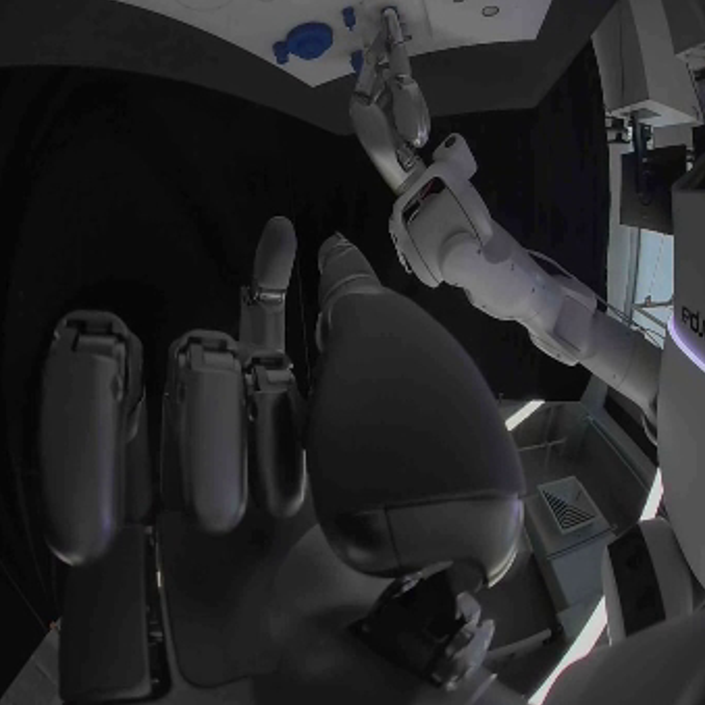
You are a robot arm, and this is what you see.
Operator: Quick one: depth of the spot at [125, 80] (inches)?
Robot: 8.1 inches
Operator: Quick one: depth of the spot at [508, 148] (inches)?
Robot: 28.2 inches
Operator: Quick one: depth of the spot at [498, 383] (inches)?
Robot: 55.2 inches
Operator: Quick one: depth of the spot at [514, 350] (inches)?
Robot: 51.1 inches
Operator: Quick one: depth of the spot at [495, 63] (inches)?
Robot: 14.2 inches
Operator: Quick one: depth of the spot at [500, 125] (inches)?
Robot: 27.1 inches
